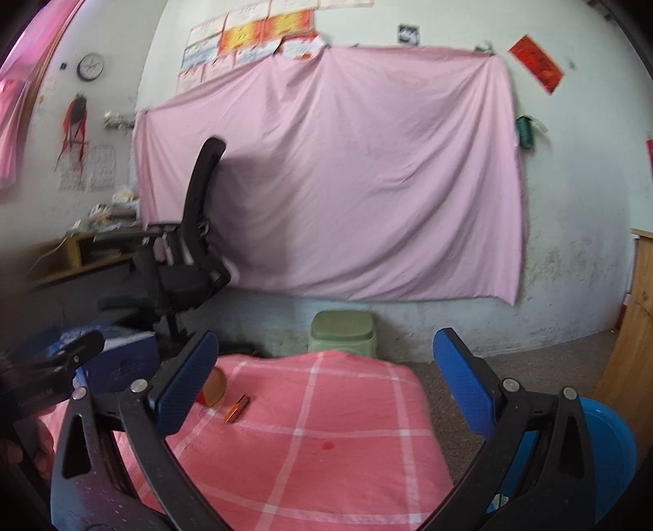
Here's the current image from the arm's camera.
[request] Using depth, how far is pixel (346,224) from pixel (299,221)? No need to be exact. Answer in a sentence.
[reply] The distance of pixel (346,224) from pixel (299,221) is about 19 centimetres.
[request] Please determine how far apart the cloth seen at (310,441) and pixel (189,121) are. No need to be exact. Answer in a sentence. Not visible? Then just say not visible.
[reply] As the crow flies, the cloth seen at (310,441) to pixel (189,121) is 138 centimetres.
